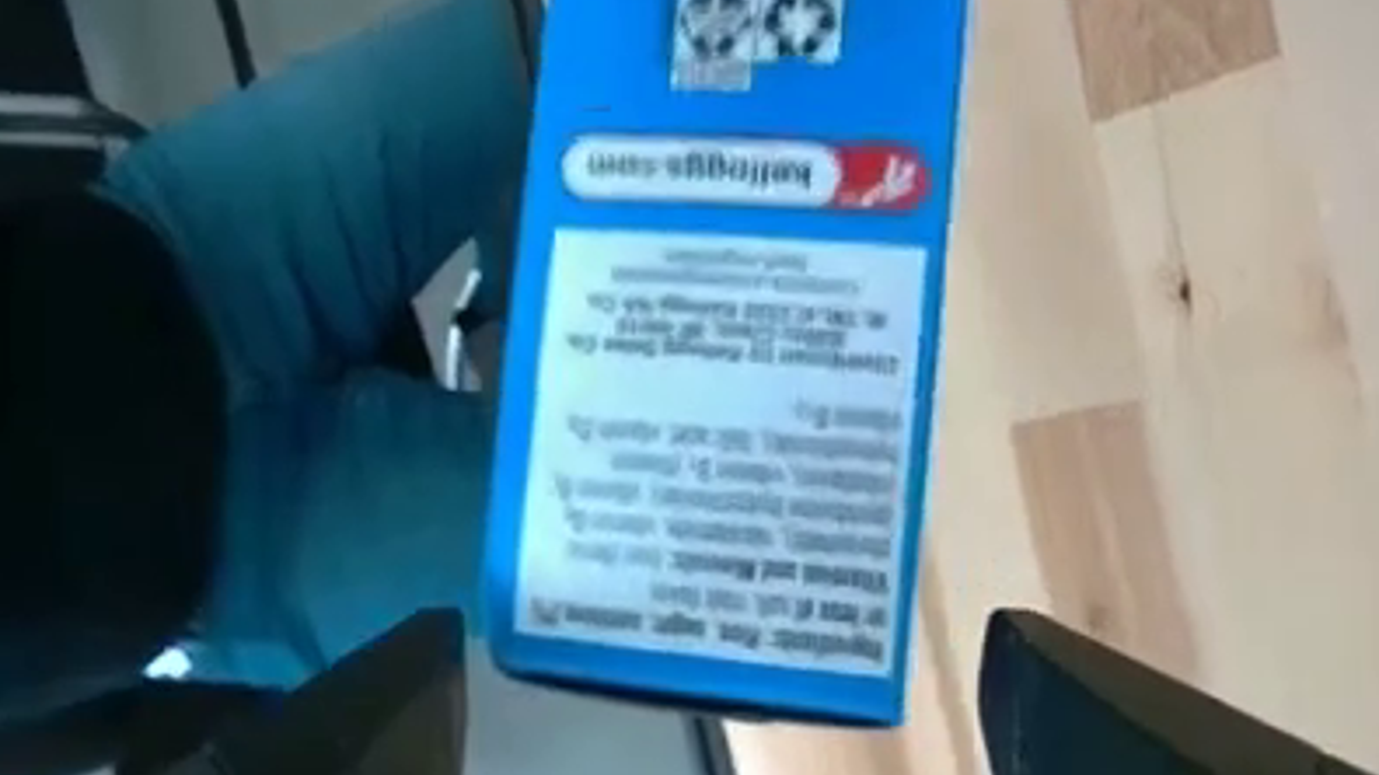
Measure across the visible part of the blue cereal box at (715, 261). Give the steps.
Physical span ~ 4.1 cm
Edges: (521, 244), (941, 281)
Span in the image = sqrt((941 - 521)**2 + (281 - 244)**2) = 422 px
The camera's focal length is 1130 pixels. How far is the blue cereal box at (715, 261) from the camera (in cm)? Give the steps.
Distance from the camera = focal length * physical span / span in the image = 1130 * 4.1 / 422 = 11.0 cm
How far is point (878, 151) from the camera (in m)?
0.106
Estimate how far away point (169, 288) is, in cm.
75.9
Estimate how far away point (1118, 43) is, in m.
0.292
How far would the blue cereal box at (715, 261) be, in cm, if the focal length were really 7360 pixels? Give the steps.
Distance from the camera = focal length * physical span / span in the image = 7360 * 4.1 / 422 = 71.5 cm
